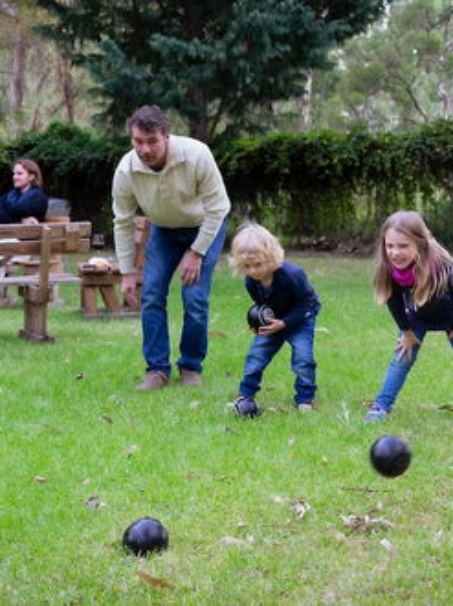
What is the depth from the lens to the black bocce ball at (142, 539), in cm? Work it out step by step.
Opposite edges: (121, 536), (169, 536)
Physical size across the view ≈ 19.3 cm
Apparent size = 169 - 121 = 48 px
Focal length ≈ 1060 px
Distance = focal length · physical size / apparent size = 1060 · 19.3 / 48 = 426.2 cm
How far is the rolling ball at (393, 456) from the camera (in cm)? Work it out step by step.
Opposite edges: (368, 456), (412, 456)
Physical size across the view ≈ 19.7 cm
Apparent size = 412 - 368 = 44 px
Distance = focal length · physical size / apparent size = 1060 · 19.7 / 44 = 474.6 cm
